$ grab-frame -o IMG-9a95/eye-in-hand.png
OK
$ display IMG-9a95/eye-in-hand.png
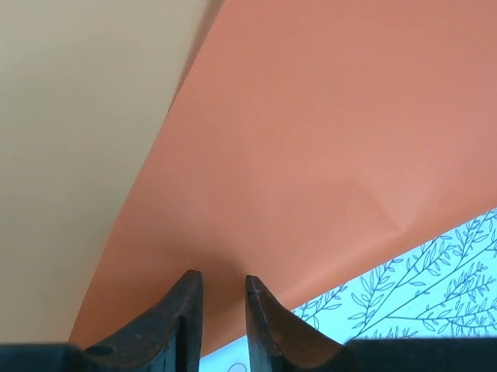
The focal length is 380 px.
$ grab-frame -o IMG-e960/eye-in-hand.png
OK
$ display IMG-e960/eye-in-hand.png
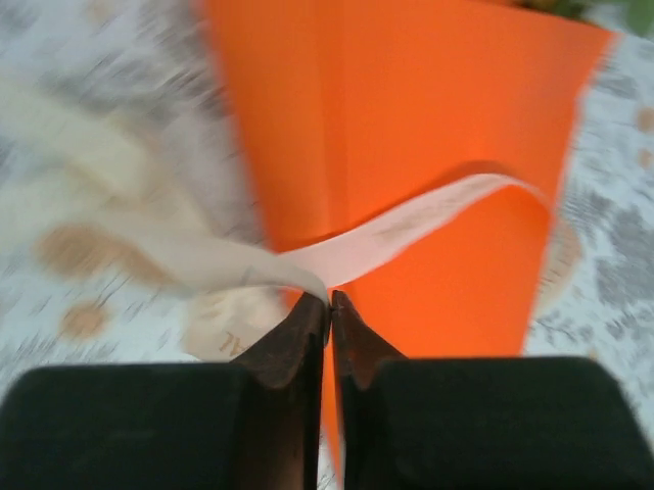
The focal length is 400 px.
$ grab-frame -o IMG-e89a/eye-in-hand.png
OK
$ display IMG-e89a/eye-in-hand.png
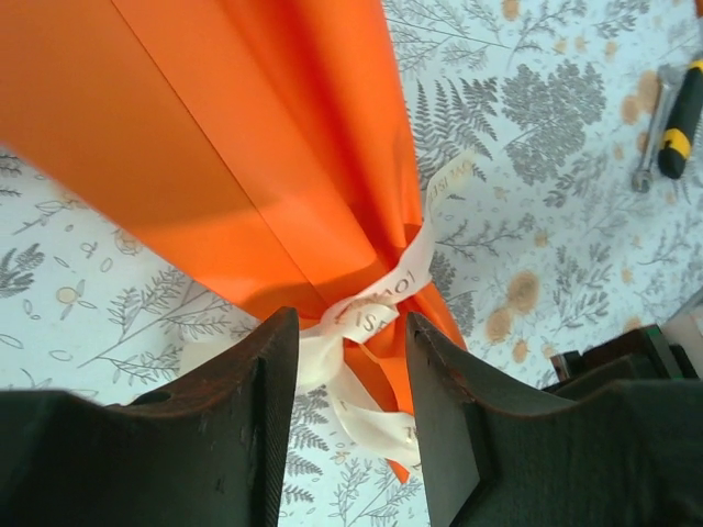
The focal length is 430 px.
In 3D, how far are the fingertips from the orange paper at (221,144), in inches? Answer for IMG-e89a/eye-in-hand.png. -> 3.9 inches
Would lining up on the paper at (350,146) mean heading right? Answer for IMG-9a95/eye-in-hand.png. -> yep
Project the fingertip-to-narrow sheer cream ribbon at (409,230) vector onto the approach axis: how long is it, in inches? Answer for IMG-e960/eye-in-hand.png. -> 2.9 inches
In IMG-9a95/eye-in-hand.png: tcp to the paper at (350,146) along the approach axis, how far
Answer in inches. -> 2.2 inches
